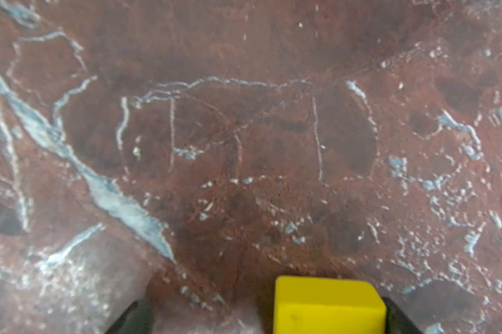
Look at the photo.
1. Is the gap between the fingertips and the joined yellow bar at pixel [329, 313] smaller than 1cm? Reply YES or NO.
NO
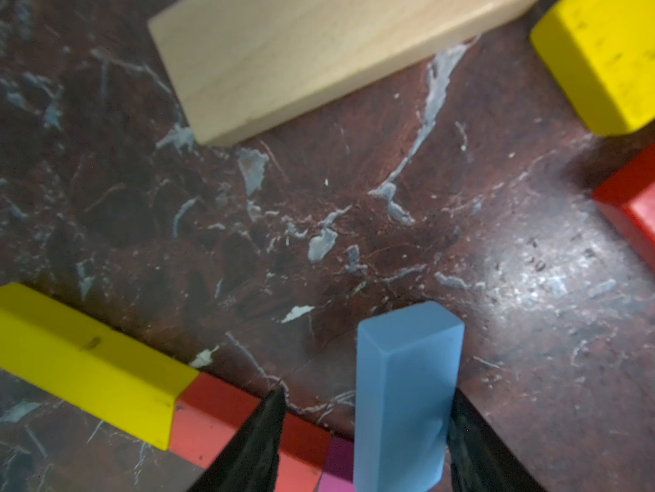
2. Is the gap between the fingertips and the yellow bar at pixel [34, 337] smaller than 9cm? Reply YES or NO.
NO
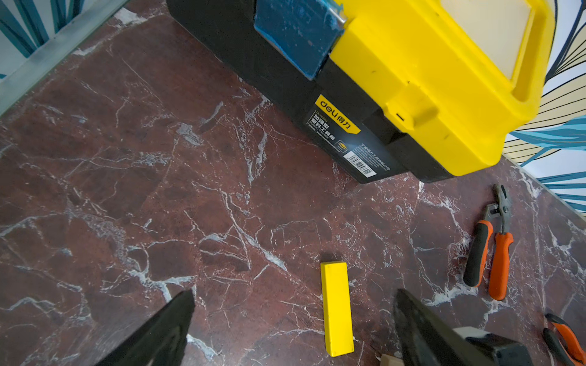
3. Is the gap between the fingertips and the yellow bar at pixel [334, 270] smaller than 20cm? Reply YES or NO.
YES
